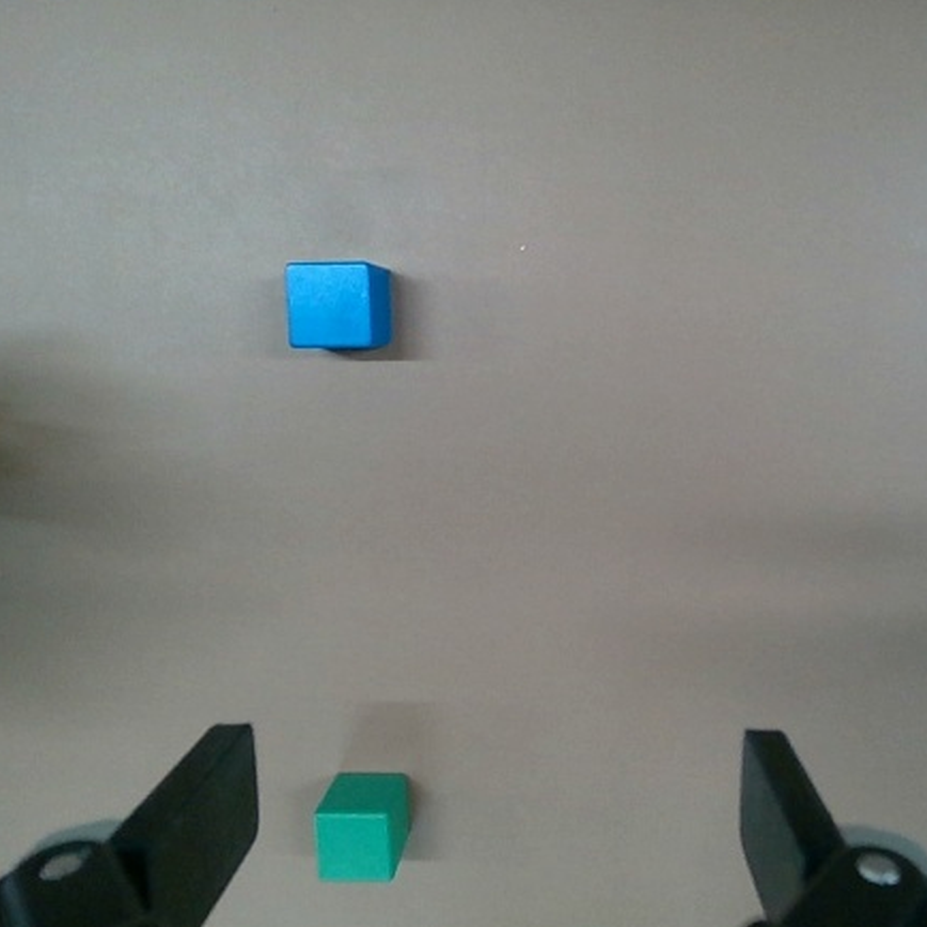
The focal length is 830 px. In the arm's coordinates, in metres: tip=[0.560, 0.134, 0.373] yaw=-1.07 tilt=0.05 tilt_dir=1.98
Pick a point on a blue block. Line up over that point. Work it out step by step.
Blue block: pixel (336, 297)
Spot straight below the gripper: (569, 476)
Gap right in the picture ≈ -0.132 m
Gap up in the picture ≈ 0.113 m
Picture right, in the arm's axes = (cos(yaw), sin(yaw)) = (cos(-1.07), sin(-1.07)) = (0.480, -0.877)
Picture up, in the arm's axes = (-sin(yaw), cos(yaw)) = (0.877, 0.480)
Move = gap right × picture right + gap up × picture up = -0.132 × (0.480, -0.877) + 0.113 × (0.877, 0.480) = (0.036, 0.170) m
New position = tip + move = (0.560, 0.134) + (0.036, 0.170) = (0.596, 0.304) m
Distance to move = √(0.036² + 0.170²) = 0.174 m
Lined up to begin with (within 0.02 m)? 0.174 ≥ 0.02, so no
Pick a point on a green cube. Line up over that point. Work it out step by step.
Green cube: pixel (366, 808)
Spot straight below the gripper: (569, 476)
Gap right in the picture ≈ -0.134 m
Gap up in the picture ≈ -0.213 m
Picture right, in the arm's axes = (cos(yaw), sin(yaw)) = (cos(-1.07), sin(-1.07)) = (0.480, -0.877)
Picture up, in the arm's axes = (-sin(yaw), cos(yaw)) = (0.877, 0.480)
Move = gap right × picture right + gap up × picture up = -0.134 × (0.480, -0.877) + (-0.213) × (0.877, 0.480) = (-0.251, 0.015) m
New position = tip + move = (0.560, 0.134) + (-0.251, 0.015) = (0.309, 0.149) m
Distance to move = √((-0.251)² + 0.015²) = 0.251 m
Lined up to begin with (within 0.02 m)? 0.251 ≥ 0.02, so no
